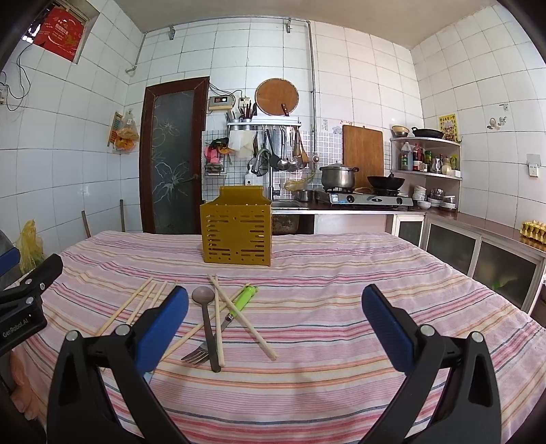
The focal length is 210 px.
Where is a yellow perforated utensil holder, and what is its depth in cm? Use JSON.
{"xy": [235, 222], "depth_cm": 43.0}
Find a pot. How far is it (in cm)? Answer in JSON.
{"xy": [338, 175], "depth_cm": 134.6}
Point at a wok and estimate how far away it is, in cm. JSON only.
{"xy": [382, 182], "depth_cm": 141.4}
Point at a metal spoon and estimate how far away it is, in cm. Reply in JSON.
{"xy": [203, 295], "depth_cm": 30.6}
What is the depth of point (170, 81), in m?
1.450
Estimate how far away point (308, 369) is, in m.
0.173
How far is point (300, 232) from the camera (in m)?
1.345
